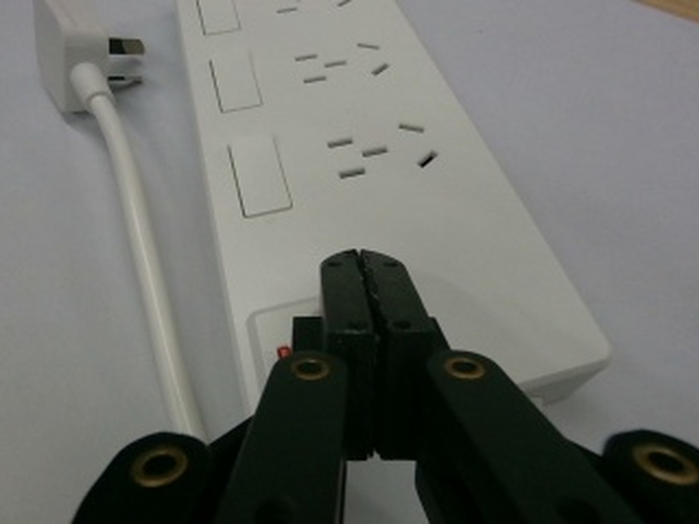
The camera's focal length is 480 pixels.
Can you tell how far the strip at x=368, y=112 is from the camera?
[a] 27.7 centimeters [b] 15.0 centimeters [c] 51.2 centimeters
[b] 15.0 centimeters
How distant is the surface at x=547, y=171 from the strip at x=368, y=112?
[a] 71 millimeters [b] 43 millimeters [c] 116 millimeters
[a] 71 millimeters
